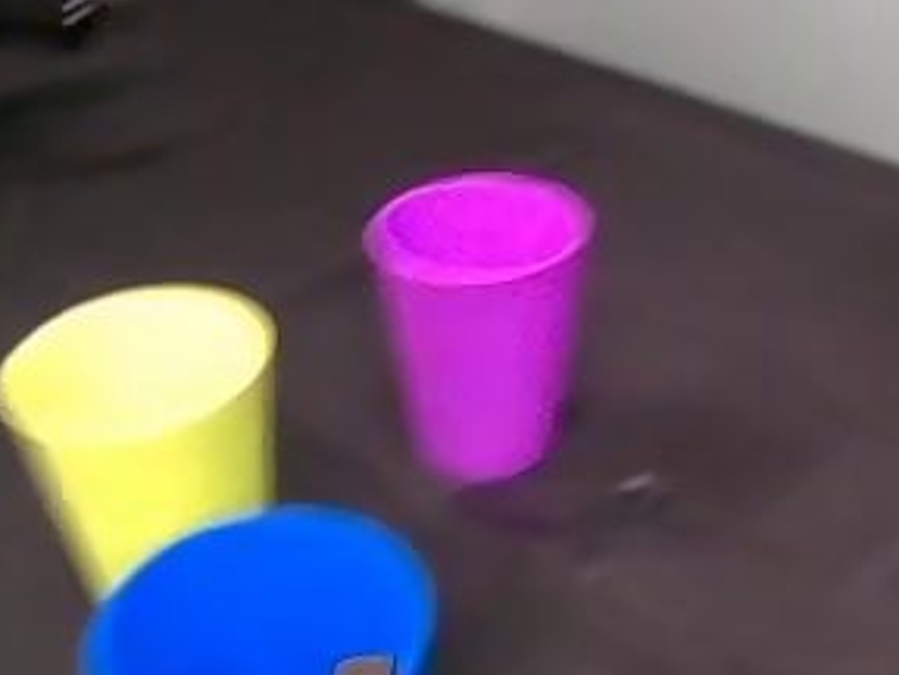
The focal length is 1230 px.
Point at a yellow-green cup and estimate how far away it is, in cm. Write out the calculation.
Position in the image: (135, 398)
Opposite edges: (32, 481), (274, 357)
Span in the image = √((274 − 32)² + (481 − 357)²) = 272 px
Real span ≈ 6.6 cm
Depth = focal length × real span ÷ span in the image = 1230 × 6.6 ÷ 272 = 29.8 cm
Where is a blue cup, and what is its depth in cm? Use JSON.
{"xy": [220, 645], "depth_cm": 27.0}
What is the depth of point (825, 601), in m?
0.356
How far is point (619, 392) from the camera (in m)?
0.438
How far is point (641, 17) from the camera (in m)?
1.020
